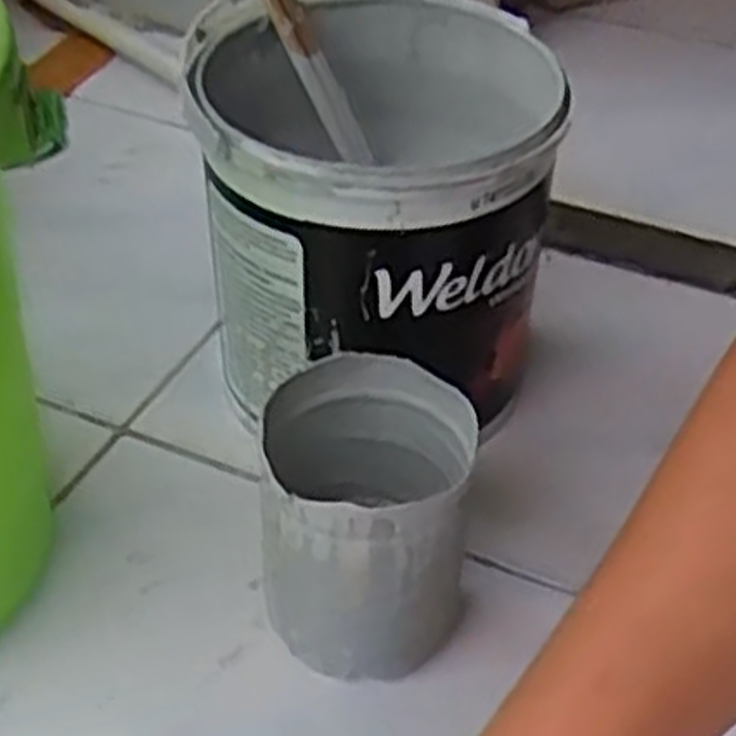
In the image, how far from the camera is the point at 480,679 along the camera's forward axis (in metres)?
0.49

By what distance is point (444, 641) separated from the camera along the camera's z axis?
508 millimetres

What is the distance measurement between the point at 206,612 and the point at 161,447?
12.4 cm

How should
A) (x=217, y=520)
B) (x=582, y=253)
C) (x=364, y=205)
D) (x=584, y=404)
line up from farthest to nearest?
(x=582, y=253) → (x=584, y=404) → (x=217, y=520) → (x=364, y=205)

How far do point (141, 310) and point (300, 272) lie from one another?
204mm

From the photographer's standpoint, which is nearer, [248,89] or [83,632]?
[83,632]

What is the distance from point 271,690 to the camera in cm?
49.8

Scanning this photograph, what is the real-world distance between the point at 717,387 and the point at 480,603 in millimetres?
223

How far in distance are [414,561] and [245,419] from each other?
200mm

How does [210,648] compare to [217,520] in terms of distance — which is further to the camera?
[217,520]

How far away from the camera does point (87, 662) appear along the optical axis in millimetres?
503

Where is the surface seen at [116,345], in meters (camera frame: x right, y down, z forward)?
(-0.150, -0.012, 0.674)

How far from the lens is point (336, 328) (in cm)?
54.4

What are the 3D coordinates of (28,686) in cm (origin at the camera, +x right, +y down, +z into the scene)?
(-15.3, 14.4, 49.2)

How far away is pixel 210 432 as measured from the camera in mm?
636

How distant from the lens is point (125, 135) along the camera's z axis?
2.857 feet

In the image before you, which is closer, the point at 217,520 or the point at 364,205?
the point at 364,205

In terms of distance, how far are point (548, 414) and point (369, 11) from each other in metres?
0.24

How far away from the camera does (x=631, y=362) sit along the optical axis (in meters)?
0.68

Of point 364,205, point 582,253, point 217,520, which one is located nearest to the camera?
point 364,205

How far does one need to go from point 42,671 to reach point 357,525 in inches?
7.10

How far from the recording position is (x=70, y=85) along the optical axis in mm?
966

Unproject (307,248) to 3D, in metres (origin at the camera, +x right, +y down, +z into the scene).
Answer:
(-0.028, -0.053, 0.522)
